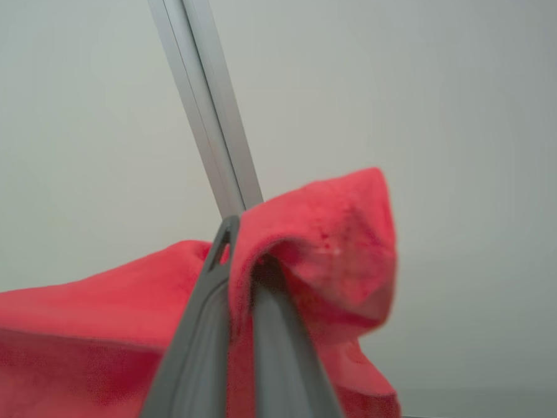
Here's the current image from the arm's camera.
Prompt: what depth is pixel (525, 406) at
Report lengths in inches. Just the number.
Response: 20.1

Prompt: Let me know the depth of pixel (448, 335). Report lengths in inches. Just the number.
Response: 18.8

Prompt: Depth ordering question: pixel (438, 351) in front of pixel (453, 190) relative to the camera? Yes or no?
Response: No

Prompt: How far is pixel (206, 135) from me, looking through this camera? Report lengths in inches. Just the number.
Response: 16.0

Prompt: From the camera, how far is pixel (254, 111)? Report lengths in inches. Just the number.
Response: 15.2

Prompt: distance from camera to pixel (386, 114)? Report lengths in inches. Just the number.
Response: 14.6

